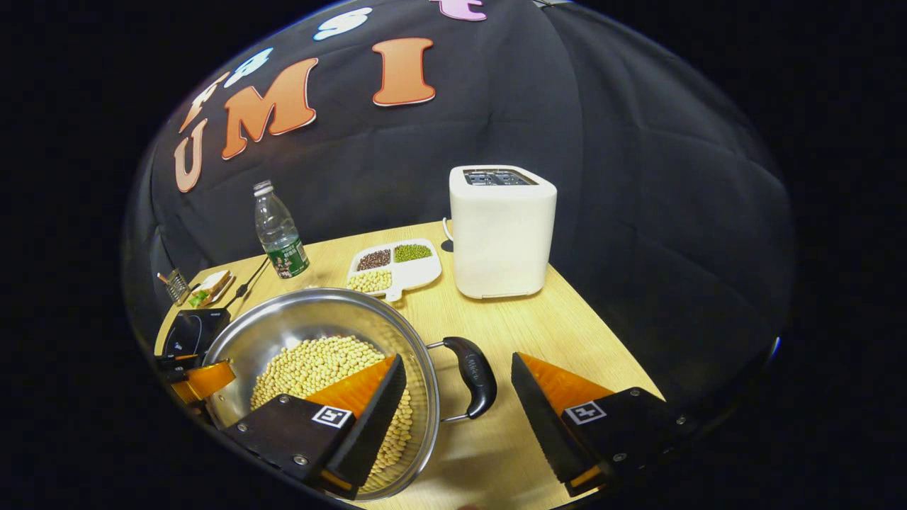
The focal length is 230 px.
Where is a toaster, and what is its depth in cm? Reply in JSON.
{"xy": [504, 230], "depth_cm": 23.1}
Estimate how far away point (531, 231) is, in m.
0.231
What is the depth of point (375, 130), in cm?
46.5
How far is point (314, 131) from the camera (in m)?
0.409
